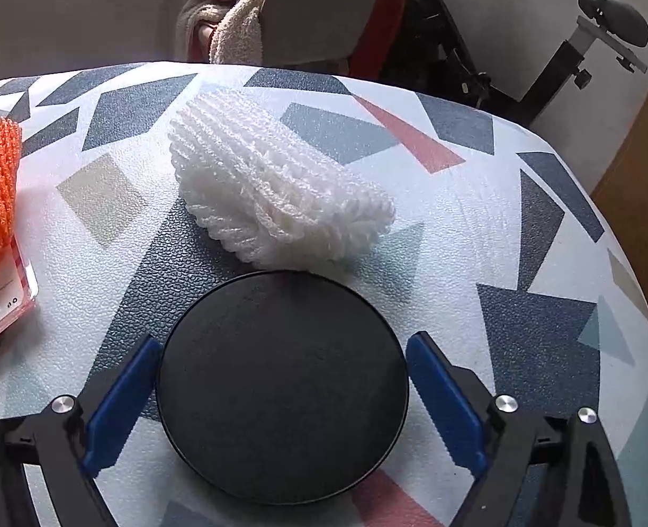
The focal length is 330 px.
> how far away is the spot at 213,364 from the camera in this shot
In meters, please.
0.108m
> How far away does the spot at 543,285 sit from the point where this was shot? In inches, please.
7.2in
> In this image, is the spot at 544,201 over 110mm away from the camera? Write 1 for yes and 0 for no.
1
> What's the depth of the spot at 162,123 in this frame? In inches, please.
9.0in
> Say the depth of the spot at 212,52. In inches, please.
22.7in
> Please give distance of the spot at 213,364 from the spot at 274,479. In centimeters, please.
4.6cm
